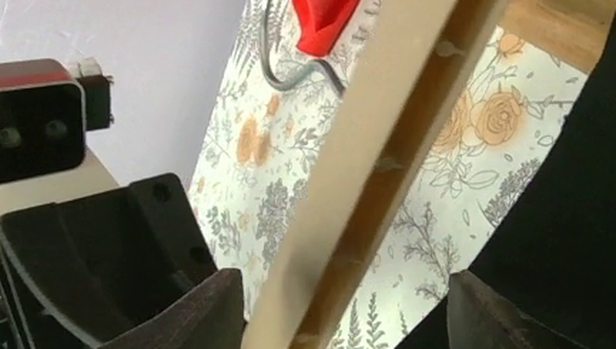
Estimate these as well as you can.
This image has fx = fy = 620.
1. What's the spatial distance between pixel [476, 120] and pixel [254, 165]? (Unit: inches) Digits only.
10.9
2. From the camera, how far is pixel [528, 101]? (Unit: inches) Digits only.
11.0
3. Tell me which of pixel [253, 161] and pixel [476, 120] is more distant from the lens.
pixel [253, 161]
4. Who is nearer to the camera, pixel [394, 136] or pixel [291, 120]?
pixel [394, 136]
